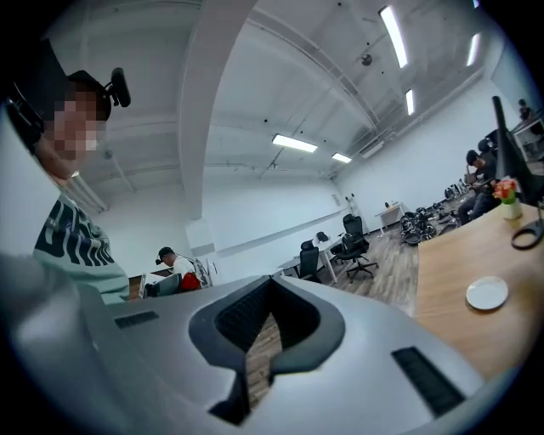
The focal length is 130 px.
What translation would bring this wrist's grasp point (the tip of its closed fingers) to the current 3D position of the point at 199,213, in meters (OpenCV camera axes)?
(-1.248, -0.079, 1.937)

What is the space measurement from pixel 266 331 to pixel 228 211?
2384 mm

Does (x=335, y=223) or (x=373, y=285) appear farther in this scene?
(x=335, y=223)

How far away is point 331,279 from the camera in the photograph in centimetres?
257.0

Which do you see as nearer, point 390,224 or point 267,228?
point 267,228

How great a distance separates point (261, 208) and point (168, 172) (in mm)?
2257

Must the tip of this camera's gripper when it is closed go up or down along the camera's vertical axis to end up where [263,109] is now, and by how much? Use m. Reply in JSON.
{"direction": "up", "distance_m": 2.042}

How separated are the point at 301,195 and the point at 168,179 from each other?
12.118ft

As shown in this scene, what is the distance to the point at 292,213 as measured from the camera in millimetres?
3673

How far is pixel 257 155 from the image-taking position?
2954 millimetres

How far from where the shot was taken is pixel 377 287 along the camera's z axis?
57.76 inches

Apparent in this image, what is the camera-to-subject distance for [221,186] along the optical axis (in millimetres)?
2882

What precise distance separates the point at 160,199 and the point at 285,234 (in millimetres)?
3001

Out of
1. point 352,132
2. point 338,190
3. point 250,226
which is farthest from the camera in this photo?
point 338,190

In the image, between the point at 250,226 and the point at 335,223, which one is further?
the point at 335,223

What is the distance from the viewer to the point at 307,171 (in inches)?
162.39

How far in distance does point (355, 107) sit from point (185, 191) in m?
4.24

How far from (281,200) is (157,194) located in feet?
9.97

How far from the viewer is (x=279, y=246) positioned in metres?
3.12

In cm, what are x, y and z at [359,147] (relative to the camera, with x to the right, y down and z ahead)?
(335.4, -259.0, 399.5)

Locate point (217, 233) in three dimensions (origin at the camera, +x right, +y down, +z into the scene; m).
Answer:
(-1.115, 0.368, 2.479)

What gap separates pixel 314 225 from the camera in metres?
4.02

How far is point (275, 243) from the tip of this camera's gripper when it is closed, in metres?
3.08

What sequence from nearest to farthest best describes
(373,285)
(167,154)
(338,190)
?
(373,285), (167,154), (338,190)

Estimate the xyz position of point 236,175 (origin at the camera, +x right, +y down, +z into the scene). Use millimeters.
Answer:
(-907, -1024, 3157)

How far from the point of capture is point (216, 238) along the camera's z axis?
2435 mm

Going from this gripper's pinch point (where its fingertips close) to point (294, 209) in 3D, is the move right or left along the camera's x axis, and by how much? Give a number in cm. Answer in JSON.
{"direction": "right", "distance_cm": 67.5}
